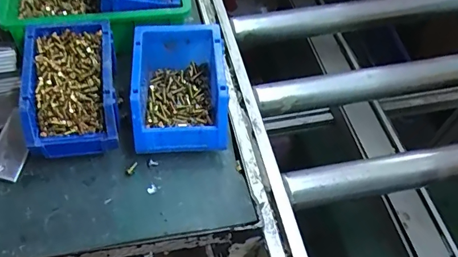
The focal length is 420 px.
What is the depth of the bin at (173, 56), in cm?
51.6
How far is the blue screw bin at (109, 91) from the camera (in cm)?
51.4
